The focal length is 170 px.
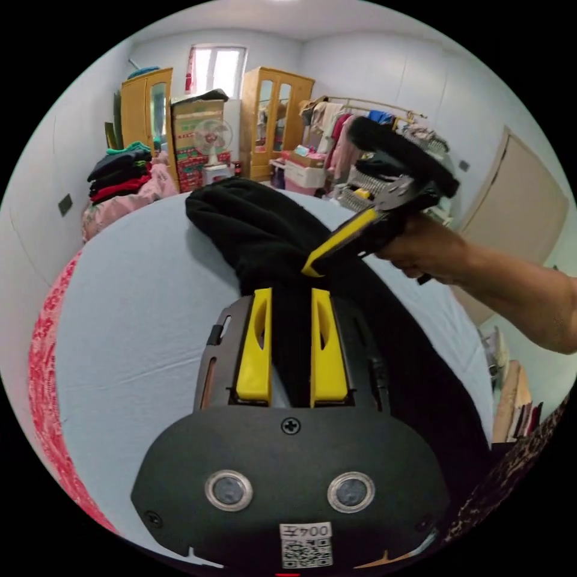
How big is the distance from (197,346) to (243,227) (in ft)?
0.622

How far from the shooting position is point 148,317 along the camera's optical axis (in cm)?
21.6

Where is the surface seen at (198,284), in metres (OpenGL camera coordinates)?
(-0.154, 0.015, -0.261)

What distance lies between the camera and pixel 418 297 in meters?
0.344

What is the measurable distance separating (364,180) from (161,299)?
4.999 feet

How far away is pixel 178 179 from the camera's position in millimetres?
1701

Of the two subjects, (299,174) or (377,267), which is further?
(299,174)

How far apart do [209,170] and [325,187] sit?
59.45 inches

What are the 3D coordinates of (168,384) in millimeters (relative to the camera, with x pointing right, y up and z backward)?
(-160, -120, -170)

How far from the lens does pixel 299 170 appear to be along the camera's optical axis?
185.7 centimetres

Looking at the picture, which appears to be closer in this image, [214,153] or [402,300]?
[402,300]

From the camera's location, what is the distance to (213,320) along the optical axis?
0.751ft

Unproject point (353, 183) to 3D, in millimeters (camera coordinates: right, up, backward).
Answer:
(542, 941, -1211)

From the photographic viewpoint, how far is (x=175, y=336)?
207mm

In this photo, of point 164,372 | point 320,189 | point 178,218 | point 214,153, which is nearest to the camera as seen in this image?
point 164,372

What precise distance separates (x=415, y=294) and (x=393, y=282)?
0.221 feet

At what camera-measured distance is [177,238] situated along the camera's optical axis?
322mm

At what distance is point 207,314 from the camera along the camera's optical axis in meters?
0.234

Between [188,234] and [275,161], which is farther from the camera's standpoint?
[275,161]

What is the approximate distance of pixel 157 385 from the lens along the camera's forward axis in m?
0.165

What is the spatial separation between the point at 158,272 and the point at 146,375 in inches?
7.42

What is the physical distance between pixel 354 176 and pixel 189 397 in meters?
1.646

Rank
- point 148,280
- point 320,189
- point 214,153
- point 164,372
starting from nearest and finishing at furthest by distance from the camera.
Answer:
point 164,372 < point 148,280 < point 214,153 < point 320,189
